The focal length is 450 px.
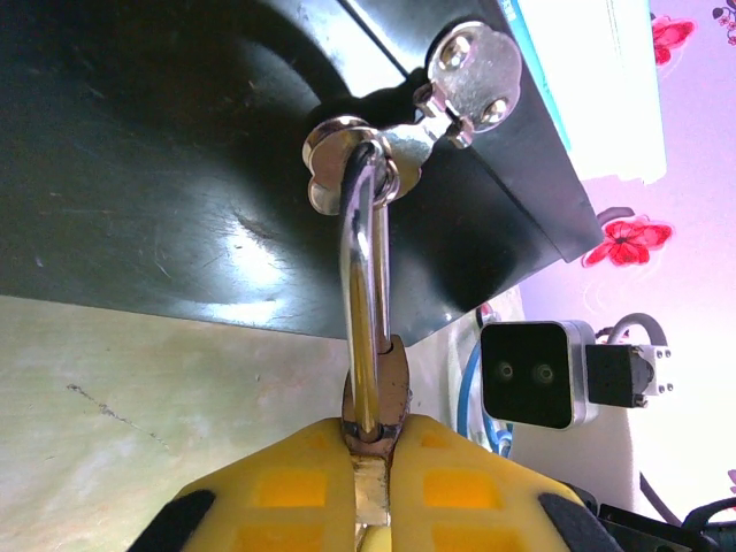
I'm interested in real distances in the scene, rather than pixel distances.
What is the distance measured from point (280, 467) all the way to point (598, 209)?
2.230ft

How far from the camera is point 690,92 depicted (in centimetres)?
59.8

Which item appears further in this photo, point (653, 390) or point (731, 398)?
point (731, 398)

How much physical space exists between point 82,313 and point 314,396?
0.374ft

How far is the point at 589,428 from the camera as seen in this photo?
0.179 metres

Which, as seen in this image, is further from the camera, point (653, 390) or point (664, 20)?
point (664, 20)

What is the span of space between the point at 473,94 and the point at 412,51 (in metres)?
0.015

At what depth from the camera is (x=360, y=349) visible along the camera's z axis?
2.98 inches

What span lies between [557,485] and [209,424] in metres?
0.137

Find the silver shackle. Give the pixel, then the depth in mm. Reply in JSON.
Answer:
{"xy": [366, 265], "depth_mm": 72}

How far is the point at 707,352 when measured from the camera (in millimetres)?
561

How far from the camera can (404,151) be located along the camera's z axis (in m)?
0.087

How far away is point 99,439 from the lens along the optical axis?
0.135 meters

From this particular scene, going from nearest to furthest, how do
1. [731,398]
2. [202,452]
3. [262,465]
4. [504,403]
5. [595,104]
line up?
[262,465] → [202,452] → [504,403] → [595,104] → [731,398]

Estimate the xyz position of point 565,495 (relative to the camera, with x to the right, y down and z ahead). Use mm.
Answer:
(28, 31, 63)

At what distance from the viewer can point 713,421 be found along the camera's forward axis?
55.1 centimetres

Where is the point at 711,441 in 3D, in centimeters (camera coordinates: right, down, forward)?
(42.2, 20.3, 55.0)

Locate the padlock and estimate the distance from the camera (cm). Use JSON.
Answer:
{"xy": [395, 380], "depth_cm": 8.8}

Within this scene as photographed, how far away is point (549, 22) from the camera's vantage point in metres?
0.289
